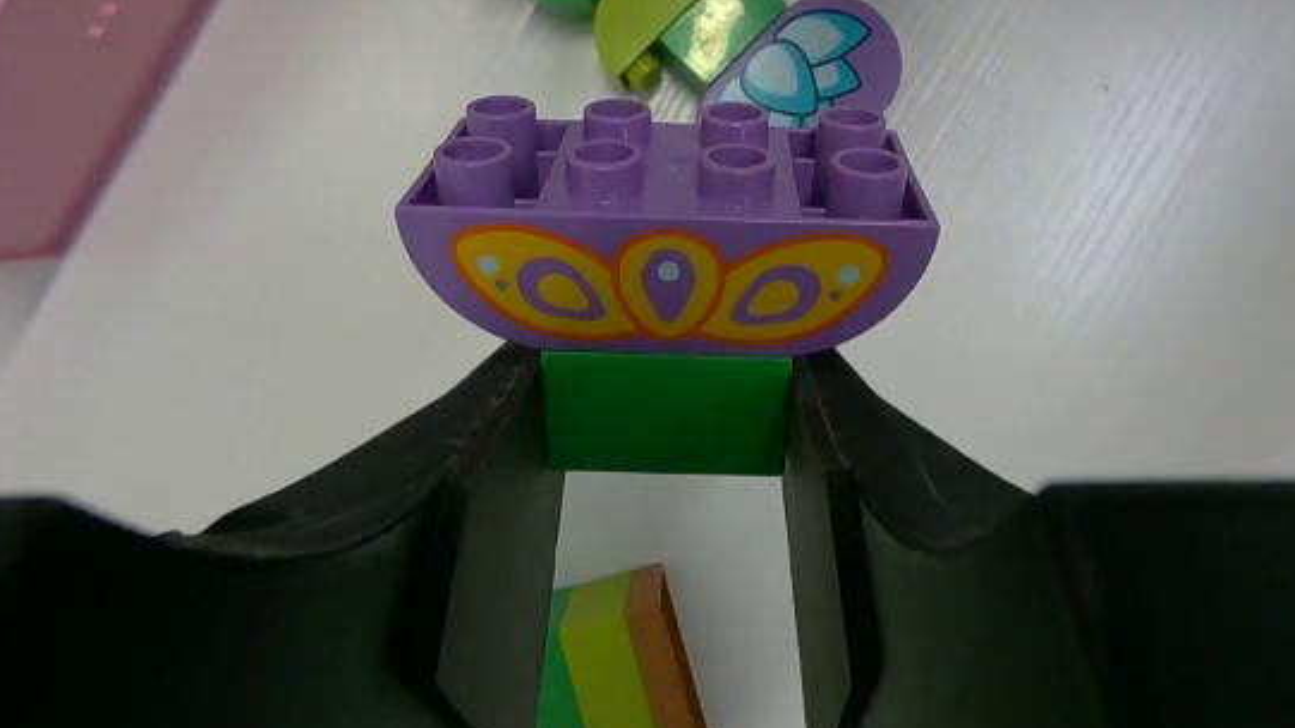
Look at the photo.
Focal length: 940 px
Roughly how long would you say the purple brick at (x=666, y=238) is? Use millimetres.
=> 62
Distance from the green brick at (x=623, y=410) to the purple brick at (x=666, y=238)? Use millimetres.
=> 28
